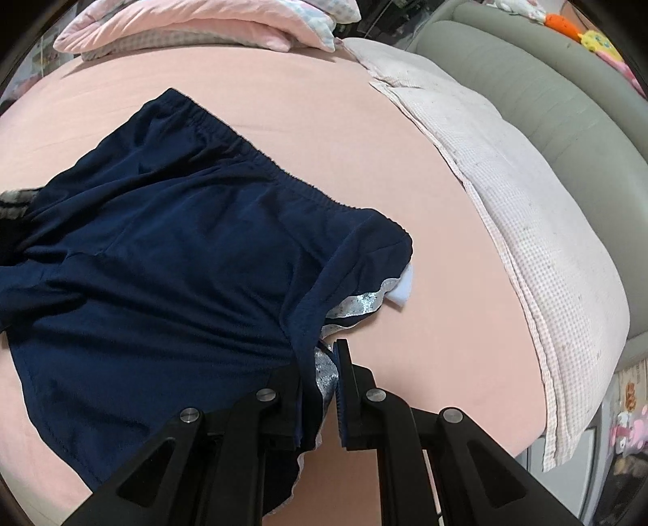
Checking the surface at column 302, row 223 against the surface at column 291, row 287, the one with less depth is the surface at column 291, row 287.
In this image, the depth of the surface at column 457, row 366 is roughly 150 mm.
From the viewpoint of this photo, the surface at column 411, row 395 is 132 mm away.
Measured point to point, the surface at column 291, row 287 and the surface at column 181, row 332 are 65 mm apart.
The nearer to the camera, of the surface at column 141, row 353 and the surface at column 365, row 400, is the surface at column 365, row 400.
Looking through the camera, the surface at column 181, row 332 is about 115 mm away.
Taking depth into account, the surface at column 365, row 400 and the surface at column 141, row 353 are 113 mm apart.
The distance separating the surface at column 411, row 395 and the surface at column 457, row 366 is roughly 46 mm.
